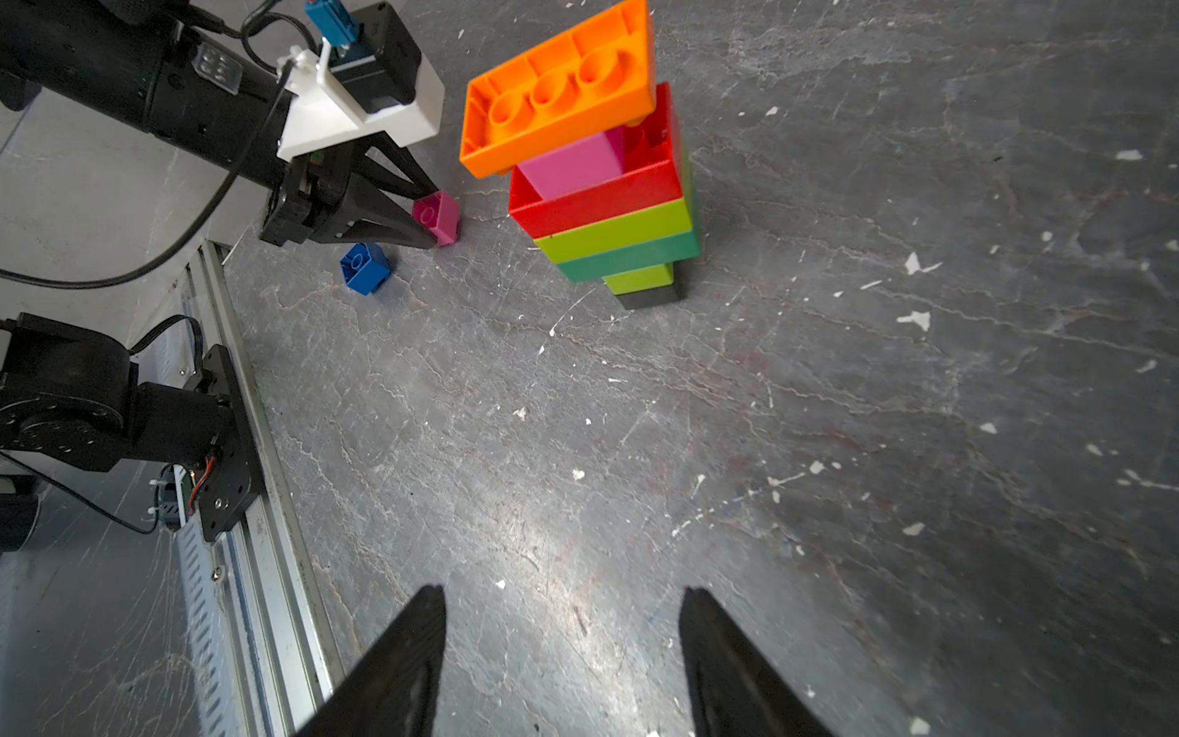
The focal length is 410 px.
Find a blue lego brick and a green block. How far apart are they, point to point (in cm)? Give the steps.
Blue lego brick: at (366, 269), depth ≈ 33.8 cm
Green block: at (648, 277), depth ≈ 21.0 cm
Difference across the image ≈ 20.8 cm
Depth difference = 33.8 - 21.0 = 12.8 cm
Straight-line distance = √(difference across the image² + depth difference²) = √(20.8² + 12.8²) = 24.4 cm
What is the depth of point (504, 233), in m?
0.306
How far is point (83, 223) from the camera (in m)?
0.489
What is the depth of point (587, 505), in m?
0.222
